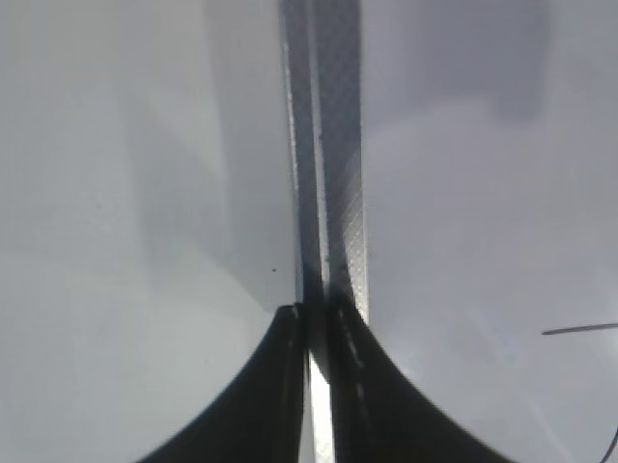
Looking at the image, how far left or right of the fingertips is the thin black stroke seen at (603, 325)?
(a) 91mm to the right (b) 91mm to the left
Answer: (a)
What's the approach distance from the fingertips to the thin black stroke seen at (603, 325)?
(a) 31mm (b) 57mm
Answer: (a)
